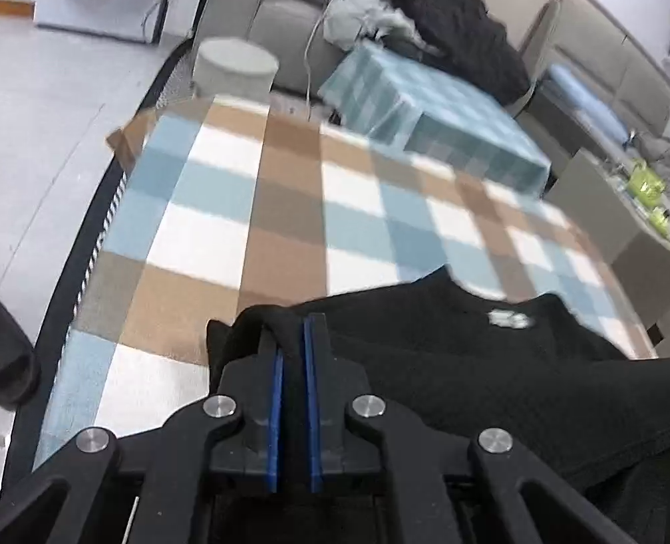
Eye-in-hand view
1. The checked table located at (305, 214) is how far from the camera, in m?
Approximately 0.401 meters.
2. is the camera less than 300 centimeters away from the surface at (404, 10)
Yes.
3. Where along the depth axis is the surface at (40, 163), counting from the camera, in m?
Approximately 0.939 meters.
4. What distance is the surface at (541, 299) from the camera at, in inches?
Approximately 18.1 inches.
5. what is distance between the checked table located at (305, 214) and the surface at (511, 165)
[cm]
Approximately 118.0 centimeters.
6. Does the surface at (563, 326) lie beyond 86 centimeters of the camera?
No.
